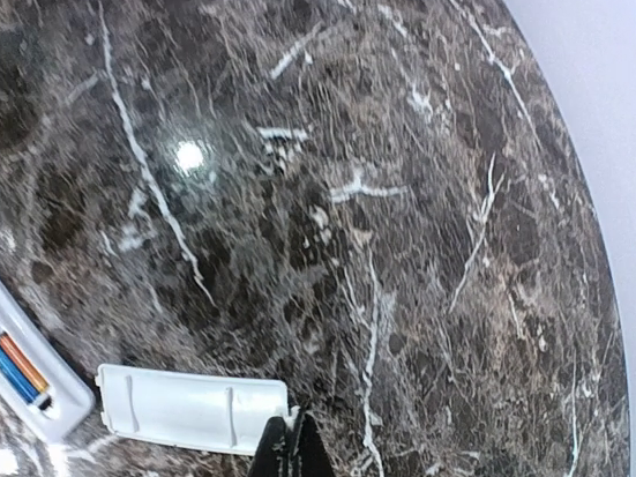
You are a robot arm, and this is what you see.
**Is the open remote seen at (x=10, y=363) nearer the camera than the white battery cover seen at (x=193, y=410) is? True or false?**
False.

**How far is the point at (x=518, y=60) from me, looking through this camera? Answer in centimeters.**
The camera is 43.2 cm from the point at (x=518, y=60).

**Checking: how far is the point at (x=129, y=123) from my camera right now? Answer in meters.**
The camera is 0.256 m from the point at (x=129, y=123).

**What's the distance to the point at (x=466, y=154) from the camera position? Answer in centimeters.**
35.5 cm, roughly.

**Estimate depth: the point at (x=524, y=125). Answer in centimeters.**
It's roughly 40.0 cm from the lens.

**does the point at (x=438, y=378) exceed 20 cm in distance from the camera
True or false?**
True.

